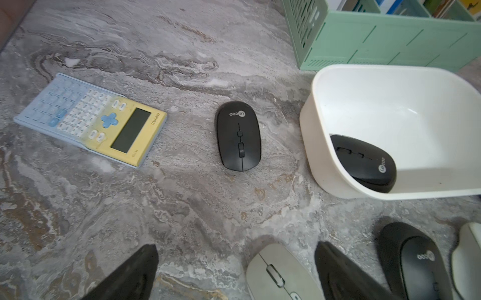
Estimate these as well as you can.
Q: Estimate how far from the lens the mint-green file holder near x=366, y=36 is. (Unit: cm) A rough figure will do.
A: around 25 centimeters
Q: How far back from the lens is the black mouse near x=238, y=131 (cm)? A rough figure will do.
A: around 21 centimeters
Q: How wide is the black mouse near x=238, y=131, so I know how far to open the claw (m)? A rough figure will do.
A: around 0.05 meters
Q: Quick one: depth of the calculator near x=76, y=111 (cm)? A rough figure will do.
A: around 21 centimeters
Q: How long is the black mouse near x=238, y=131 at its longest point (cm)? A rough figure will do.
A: around 9 centimeters
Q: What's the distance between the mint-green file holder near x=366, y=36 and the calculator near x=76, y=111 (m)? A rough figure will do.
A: around 0.42 meters
